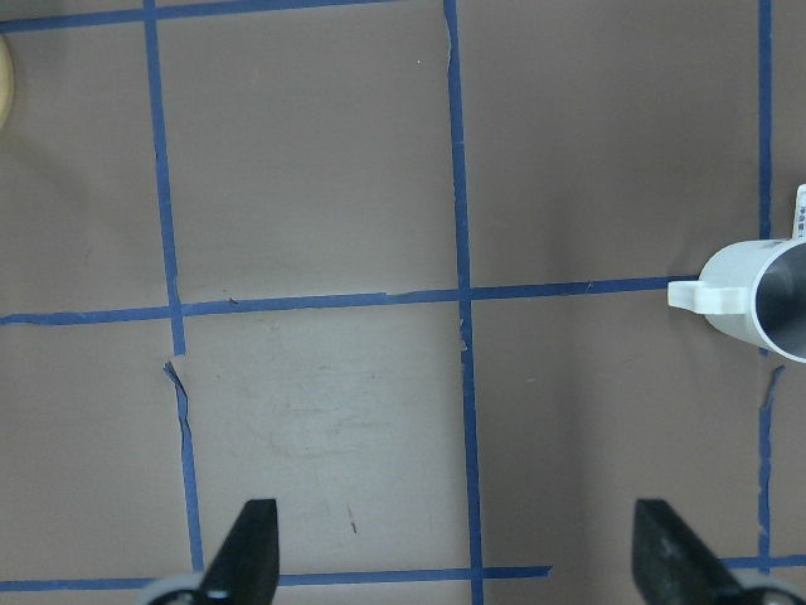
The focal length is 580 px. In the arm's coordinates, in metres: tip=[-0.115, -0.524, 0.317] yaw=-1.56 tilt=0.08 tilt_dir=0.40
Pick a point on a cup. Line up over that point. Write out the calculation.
Cup: at (748, 293)
Going straight down, the gripper lands at: (436, 358)
Offset right in the picture ~ 0.202 m
Offset up in the picture ~ 0.052 m
Picture right, in the arm's axes = (cos(yaw), sin(yaw)) = (cos(-1.56), sin(-1.56)) = (0.011, -1.000)
Picture up, in the arm's axes = (-sin(yaw), cos(yaw)) = (1.000, 0.011)
Move = offset right * picture right + offset up * picture up = 0.202 * (0.011, -1.000) + 0.052 * (1.000, 0.011) = (0.054, -0.201) m
Target = tip + move = (-0.115, -0.524) + (0.054, -0.201) = (-0.061, -0.725) m
Length of the move = sqrt(0.054**2 + (-0.201)**2) = 0.208 m
Already lined up (within 0.02 m)? 0.208 >= 0.02, so no
